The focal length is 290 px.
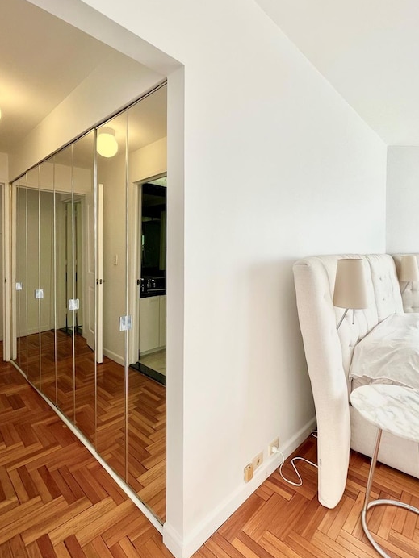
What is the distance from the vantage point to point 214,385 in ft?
4.48

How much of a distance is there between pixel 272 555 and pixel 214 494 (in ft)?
1.07

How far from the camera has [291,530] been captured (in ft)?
4.70

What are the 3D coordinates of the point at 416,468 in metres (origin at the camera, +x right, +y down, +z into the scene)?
(1.17, 1.07, 1.72)

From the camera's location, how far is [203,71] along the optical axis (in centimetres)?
120

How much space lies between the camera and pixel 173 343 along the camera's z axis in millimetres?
1251

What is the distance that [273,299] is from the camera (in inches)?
66.9

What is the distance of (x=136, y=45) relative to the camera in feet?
3.42

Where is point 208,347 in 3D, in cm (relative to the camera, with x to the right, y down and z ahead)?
(0, 30, 132)

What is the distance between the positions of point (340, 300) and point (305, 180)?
85 cm

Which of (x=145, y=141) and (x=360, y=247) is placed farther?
(x=360, y=247)

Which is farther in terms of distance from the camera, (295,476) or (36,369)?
(36,369)

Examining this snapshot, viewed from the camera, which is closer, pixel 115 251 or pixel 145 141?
pixel 145 141

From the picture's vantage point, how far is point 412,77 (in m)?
2.10

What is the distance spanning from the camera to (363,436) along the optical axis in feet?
6.16

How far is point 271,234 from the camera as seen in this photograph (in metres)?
1.65

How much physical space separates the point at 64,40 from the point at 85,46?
0.11 m

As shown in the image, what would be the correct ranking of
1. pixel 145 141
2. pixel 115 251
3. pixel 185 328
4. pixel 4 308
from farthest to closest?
1. pixel 4 308
2. pixel 115 251
3. pixel 145 141
4. pixel 185 328

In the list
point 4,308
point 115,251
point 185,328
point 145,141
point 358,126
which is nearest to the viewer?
point 185,328

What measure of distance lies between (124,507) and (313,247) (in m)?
1.91

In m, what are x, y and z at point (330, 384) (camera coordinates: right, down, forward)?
(0.62, 0.54, 1.54)

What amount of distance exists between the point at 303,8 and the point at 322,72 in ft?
2.12

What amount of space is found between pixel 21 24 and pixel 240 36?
47.1 inches
